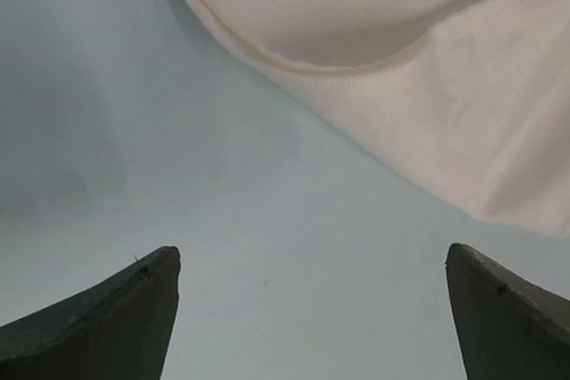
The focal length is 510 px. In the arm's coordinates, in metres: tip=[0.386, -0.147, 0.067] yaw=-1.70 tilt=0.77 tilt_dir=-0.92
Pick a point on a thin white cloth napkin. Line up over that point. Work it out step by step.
Thin white cloth napkin: pixel (491, 30)
Spot straight below the gripper: (231, 201)
Offset right in the image ≈ 0.138 m
Offset up in the image ≈ 0.056 m
Image right, in the arm's axes = (cos(yaw), sin(yaw)) = (cos(-1.70), sin(-1.70)) = (-0.129, -0.992)
Image up, in the arm's axes = (-sin(yaw), cos(yaw)) = (0.992, -0.129)
Move = offset right * image right + offset up * image up = 0.138 * (-0.129, -0.992) + 0.056 * (0.992, -0.129) = (0.038, -0.144) m
Goal = tip + move = (0.386, -0.147) + (0.038, -0.144) = (0.424, -0.291) m
Distance to move = sqrt(0.038^2 + (-0.144)^2) = 0.149 m
Lined up to begin with (within 0.02 m)? 0.149 >= 0.02, so no
